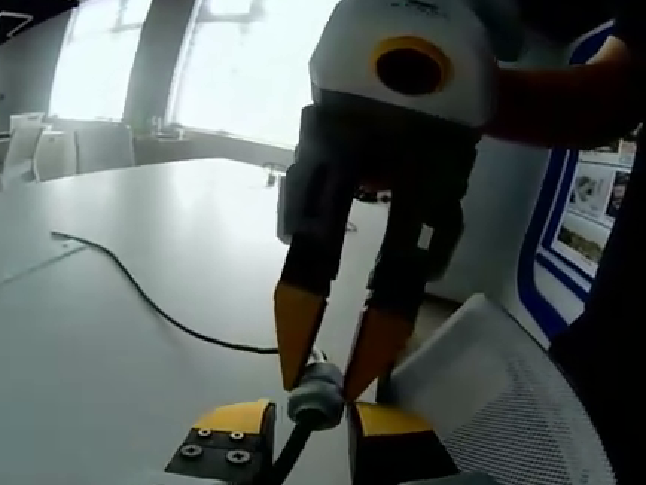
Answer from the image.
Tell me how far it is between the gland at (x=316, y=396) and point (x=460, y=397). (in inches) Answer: 9.5
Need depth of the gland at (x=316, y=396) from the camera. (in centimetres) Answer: 11.7
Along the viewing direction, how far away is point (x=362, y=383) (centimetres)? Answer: 12.8
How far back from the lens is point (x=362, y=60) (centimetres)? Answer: 9.9
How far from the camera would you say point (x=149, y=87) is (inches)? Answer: 103.8
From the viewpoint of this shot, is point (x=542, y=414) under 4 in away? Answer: No.
